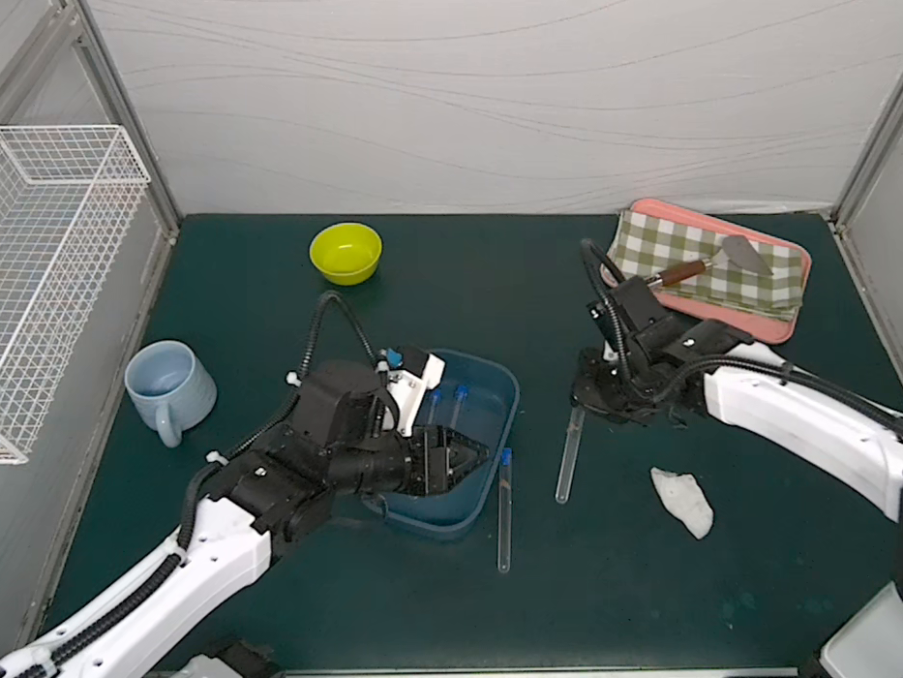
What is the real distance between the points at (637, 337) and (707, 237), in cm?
58.1
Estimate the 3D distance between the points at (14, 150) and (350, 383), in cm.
49.9
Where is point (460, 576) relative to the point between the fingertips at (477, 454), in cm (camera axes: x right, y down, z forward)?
-2.2, 17.1, 9.4
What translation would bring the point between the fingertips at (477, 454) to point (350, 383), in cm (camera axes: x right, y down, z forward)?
-11.0, -9.8, -14.4
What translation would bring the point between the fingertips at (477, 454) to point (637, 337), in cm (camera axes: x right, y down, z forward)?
15.4, -13.3, -8.5
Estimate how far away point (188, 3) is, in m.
0.973
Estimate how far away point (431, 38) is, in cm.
100.7
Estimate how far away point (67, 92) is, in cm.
98.8
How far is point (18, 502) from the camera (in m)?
0.863
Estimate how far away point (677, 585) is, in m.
0.844
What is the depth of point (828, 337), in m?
1.073
